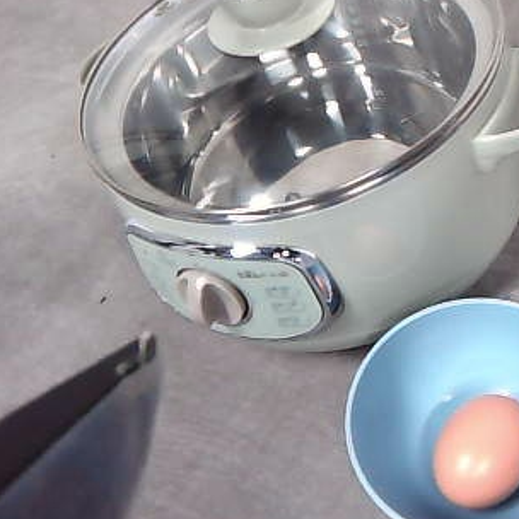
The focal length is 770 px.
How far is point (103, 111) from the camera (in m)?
0.436
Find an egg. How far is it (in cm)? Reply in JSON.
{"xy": [484, 448], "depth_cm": 35.4}
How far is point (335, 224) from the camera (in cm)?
35.2
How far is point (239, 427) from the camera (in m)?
0.433
